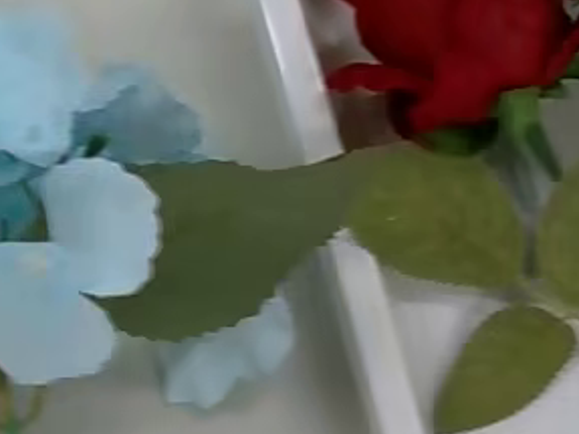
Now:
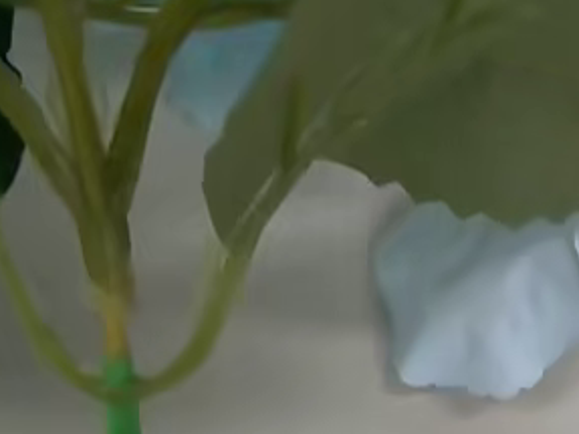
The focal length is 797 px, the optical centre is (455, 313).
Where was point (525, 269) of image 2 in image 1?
[209, 348]
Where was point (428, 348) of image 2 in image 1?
[170, 388]
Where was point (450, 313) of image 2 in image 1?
[179, 371]
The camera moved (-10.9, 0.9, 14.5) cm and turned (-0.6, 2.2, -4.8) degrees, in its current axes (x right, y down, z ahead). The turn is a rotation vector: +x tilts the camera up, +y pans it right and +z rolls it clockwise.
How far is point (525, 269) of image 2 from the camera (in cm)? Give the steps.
Match in image 1: (209, 348)
Lens distortion: small
Corrected for the turn = (209, 348) rotated by (0.6, -2.2, 4.8) degrees = (173, 318)
Shift in x = 173 - 525 = -352 px
Pixels from centre = 173 - 455 = -282 px
Depth = (focal length * move right - pixels from centre * move ahead) / shift = (797 * (-10.9) - (-282) * 14.5) / (-352) = (-8687.3 - (-4089)) / (-352) = -4598.3 / (-352) = 13.1 cm
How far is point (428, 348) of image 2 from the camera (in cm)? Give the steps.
Match in image 1: (170, 388)
Lens distortion: small
Corrected for the turn = (170, 388) rotated by (0.6, -2.2, 4.8) degrees = (130, 355)
Shift in x = 130 - 428 = -298 px
Pixels from centre = 130 - 455 = -325 px
Depth = (focal length * move right - pixels from centre * move ahead) / shift = (797 * (-10.9) - (-325) * 14.5) / (-298) = (-8687.3 - (-4712.5)) / (-298) = -3974.8 / (-298) = 13.3 cm
